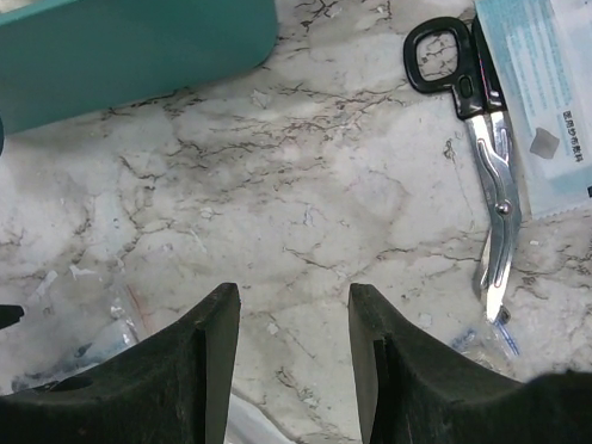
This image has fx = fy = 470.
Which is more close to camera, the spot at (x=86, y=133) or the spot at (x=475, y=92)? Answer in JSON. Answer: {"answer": "spot at (x=475, y=92)"}
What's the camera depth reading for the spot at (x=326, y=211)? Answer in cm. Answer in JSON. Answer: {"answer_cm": 24.1}
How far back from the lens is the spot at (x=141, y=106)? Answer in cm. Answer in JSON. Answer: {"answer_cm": 26.8}
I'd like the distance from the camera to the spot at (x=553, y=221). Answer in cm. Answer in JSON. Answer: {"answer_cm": 20.8}
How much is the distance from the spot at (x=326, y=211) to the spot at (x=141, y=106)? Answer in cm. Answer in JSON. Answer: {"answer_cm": 12.1}
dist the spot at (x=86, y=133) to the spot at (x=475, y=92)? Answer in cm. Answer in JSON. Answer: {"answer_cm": 21.6}
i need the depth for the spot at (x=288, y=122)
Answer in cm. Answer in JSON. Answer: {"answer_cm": 24.3}
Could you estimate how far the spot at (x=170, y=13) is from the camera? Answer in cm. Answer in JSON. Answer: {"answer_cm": 15.8}
